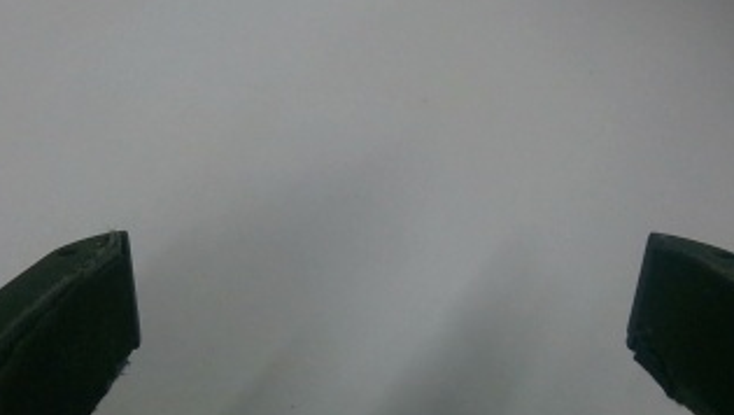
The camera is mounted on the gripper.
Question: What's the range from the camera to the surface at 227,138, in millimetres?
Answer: Roughly 177 mm.

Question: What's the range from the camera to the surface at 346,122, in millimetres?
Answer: Roughly 187 mm.

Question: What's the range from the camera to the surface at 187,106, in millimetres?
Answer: Roughly 183 mm.

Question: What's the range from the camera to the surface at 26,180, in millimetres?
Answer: Roughly 158 mm.

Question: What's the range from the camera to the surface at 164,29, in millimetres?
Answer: Roughly 205 mm.

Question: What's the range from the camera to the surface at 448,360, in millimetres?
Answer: Roughly 143 mm.

